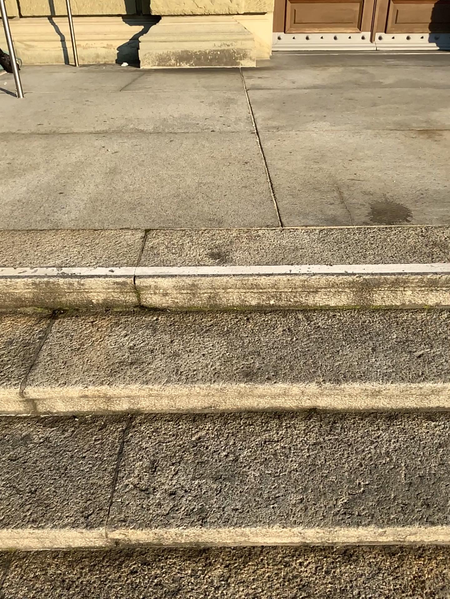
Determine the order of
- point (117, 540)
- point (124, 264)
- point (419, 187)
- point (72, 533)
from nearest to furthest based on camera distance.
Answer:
point (72, 533) → point (117, 540) → point (124, 264) → point (419, 187)

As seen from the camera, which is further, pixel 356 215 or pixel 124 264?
pixel 356 215

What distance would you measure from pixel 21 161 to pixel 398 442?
7.02 ft

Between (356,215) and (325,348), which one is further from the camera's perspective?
(356,215)

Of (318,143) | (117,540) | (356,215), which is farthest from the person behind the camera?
(318,143)

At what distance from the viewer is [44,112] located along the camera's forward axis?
3461 mm

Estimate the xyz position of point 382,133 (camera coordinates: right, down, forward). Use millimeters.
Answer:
(901, -911, 2836)

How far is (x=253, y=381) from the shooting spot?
1.31 m

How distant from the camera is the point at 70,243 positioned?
5.40ft

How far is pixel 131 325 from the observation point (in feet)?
4.87

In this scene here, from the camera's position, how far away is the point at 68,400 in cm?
136

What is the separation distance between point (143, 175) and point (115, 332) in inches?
39.9

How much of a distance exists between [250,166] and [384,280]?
1.06m

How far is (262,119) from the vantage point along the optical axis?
125 inches

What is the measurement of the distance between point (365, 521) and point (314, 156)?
5.92ft

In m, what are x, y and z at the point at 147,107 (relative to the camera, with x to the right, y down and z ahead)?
(-0.55, -1.33, 3.57)

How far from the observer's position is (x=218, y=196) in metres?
2.00

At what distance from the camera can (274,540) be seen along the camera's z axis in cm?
117

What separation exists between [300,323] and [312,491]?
50cm

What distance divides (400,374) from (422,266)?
1.20ft

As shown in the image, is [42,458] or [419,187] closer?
[42,458]

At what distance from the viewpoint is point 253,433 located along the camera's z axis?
131 centimetres

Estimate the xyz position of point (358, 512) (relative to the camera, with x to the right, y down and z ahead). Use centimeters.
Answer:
(30, 49, 110)
